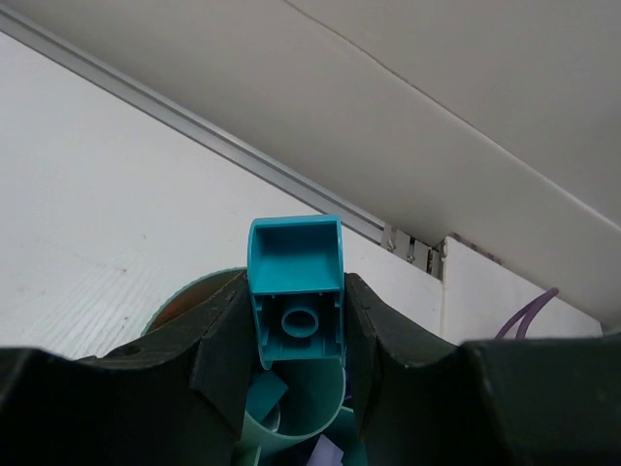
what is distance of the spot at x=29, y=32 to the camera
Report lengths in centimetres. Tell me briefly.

From where the picture was taken, the spot at x=29, y=32 is about 42.1 centimeters away.

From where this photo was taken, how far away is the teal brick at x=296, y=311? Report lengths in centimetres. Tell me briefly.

The teal brick at x=296, y=311 lies at roughly 14.1 centimeters from the camera.

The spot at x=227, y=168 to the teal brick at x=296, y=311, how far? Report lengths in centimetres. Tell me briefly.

The 3D distance between the spot at x=227, y=168 and the teal brick at x=296, y=311 comes to 30.4 centimeters.

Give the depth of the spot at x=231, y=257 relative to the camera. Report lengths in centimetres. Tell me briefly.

In this image, the depth of the spot at x=231, y=257 is roughly 35.0 centimeters.

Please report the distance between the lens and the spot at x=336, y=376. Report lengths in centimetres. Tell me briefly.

From where the picture was taken, the spot at x=336, y=376 is about 19.9 centimeters away.

